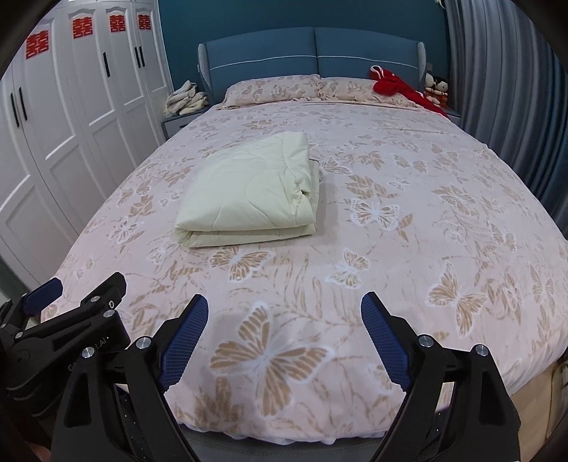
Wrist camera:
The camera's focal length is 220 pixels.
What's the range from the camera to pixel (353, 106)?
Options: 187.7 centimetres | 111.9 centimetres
111.9 centimetres
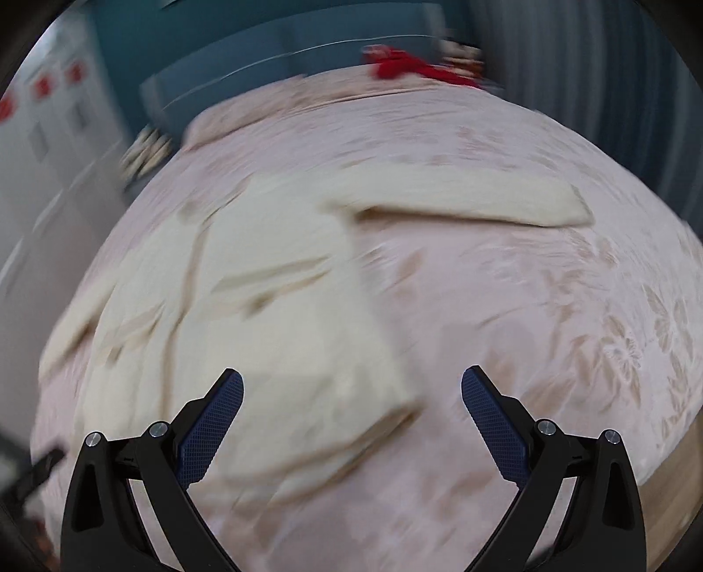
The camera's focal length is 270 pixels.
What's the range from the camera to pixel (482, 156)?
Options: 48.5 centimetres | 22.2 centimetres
48.5 centimetres
